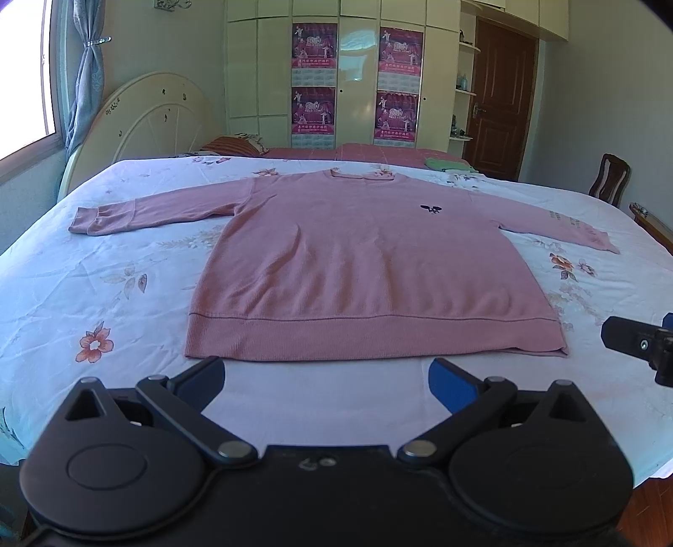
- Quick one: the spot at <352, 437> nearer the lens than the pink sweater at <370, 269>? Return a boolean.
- true
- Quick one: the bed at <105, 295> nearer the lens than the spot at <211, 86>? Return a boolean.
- true
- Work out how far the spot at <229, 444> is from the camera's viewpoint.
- 0.060 m
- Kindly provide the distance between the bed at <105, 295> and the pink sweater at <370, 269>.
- 0.366 m
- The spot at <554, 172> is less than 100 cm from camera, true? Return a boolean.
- false
